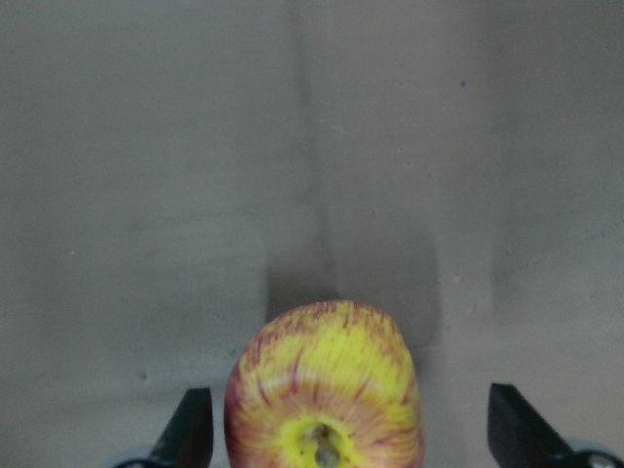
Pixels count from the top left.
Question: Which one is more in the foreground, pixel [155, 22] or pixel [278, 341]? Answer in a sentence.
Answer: In the depth comparison of pixel [155, 22] and pixel [278, 341], the closer one is pixel [278, 341].

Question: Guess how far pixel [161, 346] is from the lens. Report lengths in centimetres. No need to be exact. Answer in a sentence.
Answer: The range from the camera to pixel [161, 346] is 19 cm.

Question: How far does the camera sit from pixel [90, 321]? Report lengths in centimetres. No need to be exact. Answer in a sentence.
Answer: From where the picture was taken, pixel [90, 321] is about 19 cm away.

